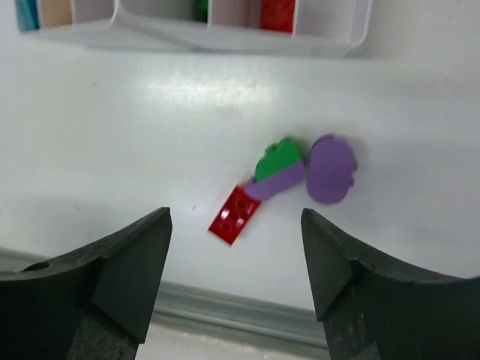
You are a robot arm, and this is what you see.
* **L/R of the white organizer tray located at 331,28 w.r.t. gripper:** right
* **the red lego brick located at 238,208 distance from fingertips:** 157 millimetres
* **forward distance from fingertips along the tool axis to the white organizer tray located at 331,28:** 192 millimetres
